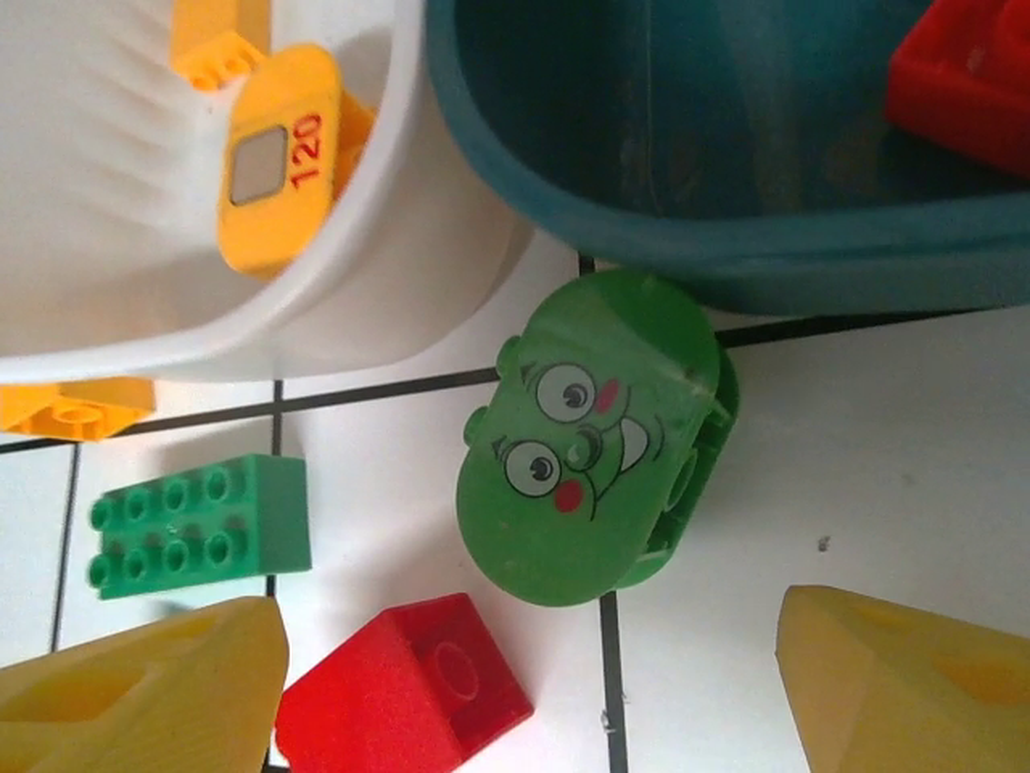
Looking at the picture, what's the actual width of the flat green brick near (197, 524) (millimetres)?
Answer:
That'd be about 31 mm.
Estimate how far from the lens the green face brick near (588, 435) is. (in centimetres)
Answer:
Around 11.3 cm.
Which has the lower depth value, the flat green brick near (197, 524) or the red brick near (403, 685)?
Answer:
the red brick
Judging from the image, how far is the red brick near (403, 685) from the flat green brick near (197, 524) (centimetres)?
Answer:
Best guess: 8.3 cm.
